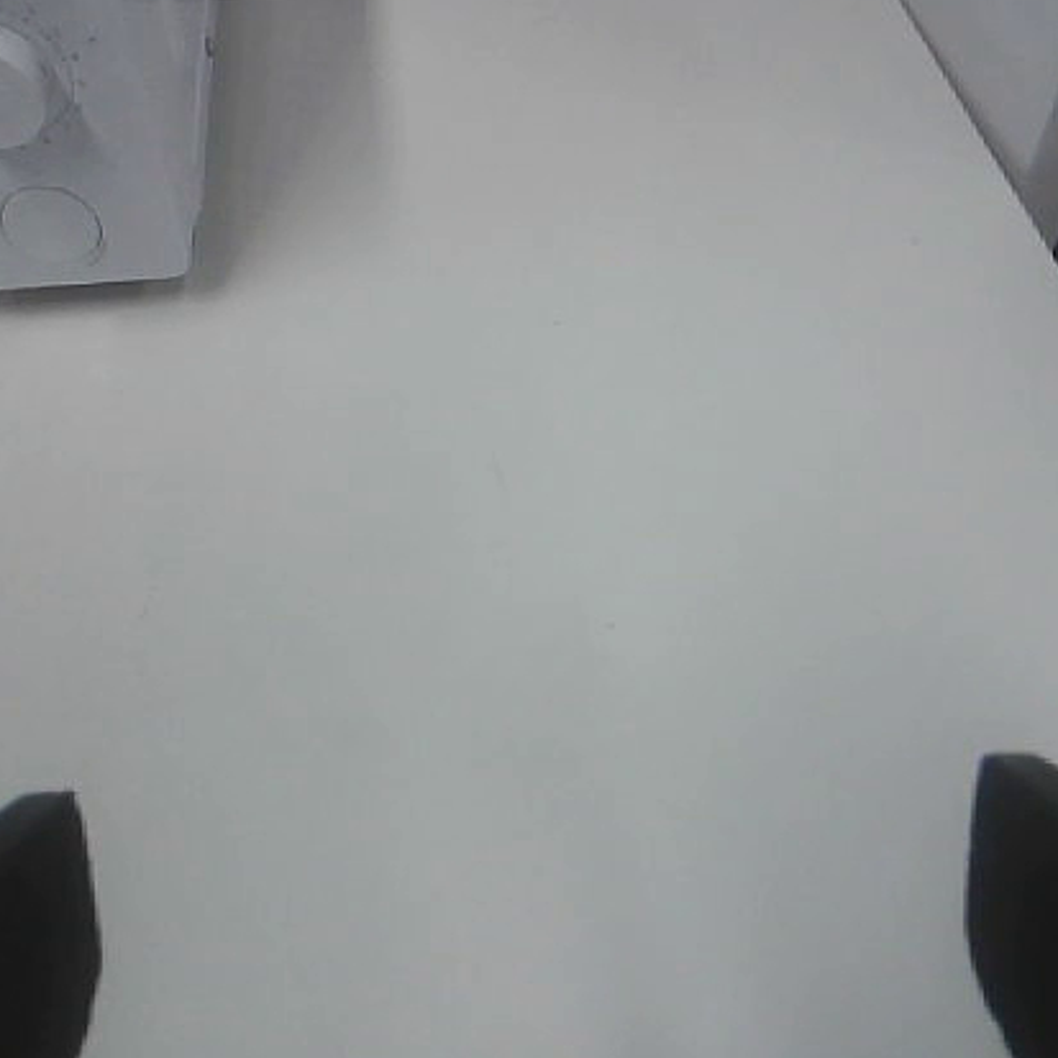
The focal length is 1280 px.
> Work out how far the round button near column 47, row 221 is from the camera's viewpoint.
approximately 47.9 cm
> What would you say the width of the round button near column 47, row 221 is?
approximately 3.6 cm
